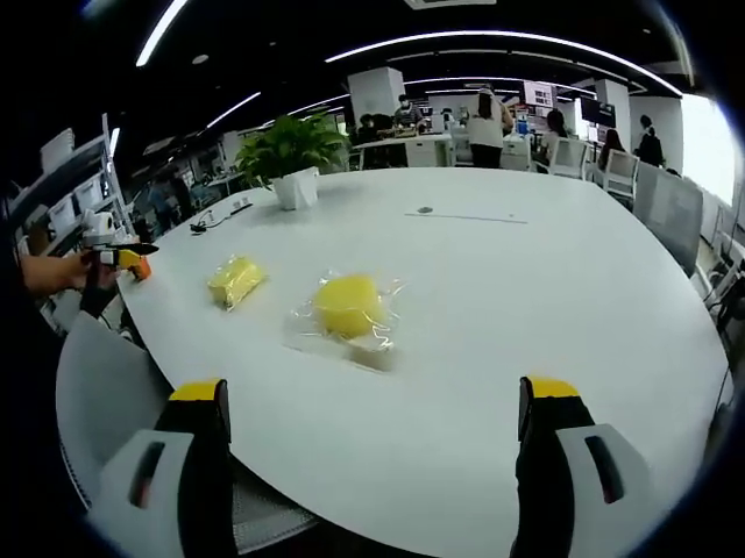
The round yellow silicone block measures 0.077 m across.
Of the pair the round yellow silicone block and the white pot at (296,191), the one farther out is the white pot.
